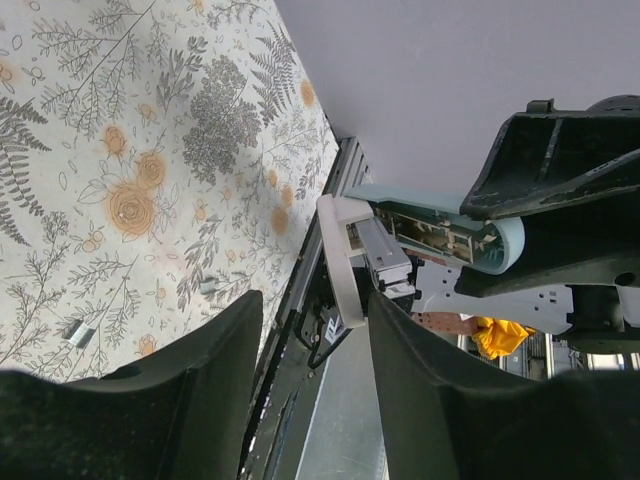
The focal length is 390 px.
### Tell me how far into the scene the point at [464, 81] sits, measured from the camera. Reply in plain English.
The distance from the camera to the point at [464, 81] is 62.1 cm.

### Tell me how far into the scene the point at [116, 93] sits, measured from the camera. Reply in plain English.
The distance from the camera to the point at [116, 93] is 31.2 cm.

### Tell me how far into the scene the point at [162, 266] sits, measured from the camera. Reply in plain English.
The distance from the camera to the point at [162, 266] is 34.8 cm.

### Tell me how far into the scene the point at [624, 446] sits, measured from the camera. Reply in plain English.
The distance from the camera to the point at [624, 446] is 3.0 cm.

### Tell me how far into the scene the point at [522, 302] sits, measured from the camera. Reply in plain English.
The distance from the camera to the point at [522, 302] is 49.0 cm.

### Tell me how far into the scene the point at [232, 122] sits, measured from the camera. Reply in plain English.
The distance from the camera to the point at [232, 122] is 44.0 cm.

